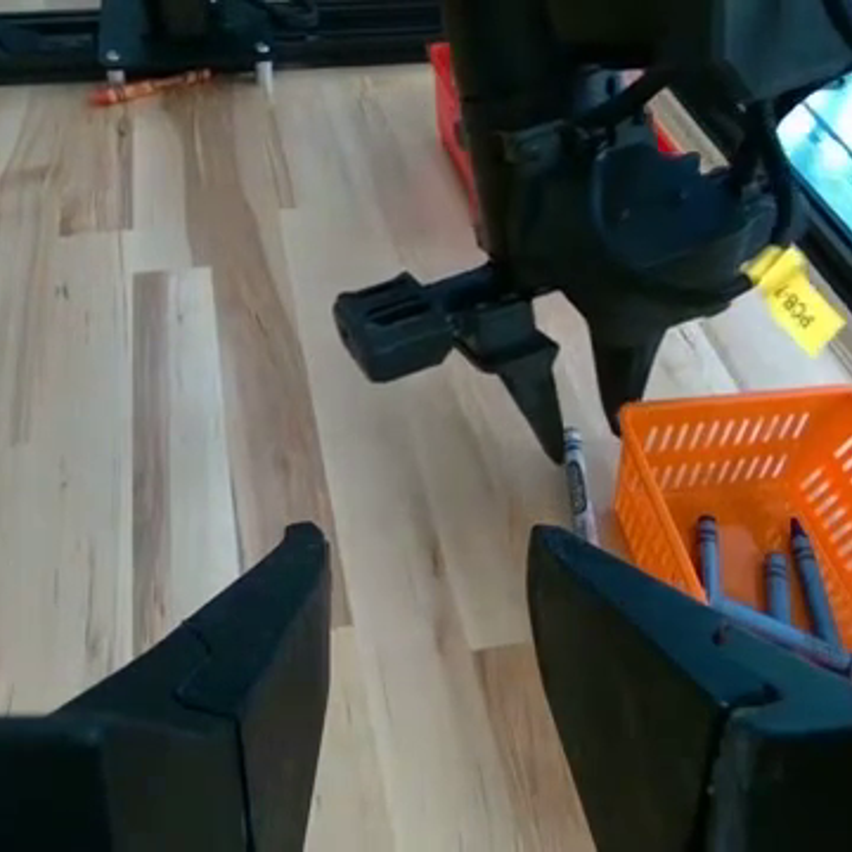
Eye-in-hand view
To approach the blue crayon at (824, 625) from its side facing toward the gripper, should you come in from the right or left, in the camera's view? left
In this photo, which way should my eyes move to go from the blue crayon at (824, 625) to the grey crayon at (583, 510), left or right? left
Which direction in the picture, left or right, would the grey crayon at (583, 510) travel if it were pushed directly away from the gripper? right
With the camera held level facing south, which way from centre lies the orange basket at (758, 460), west or east? west
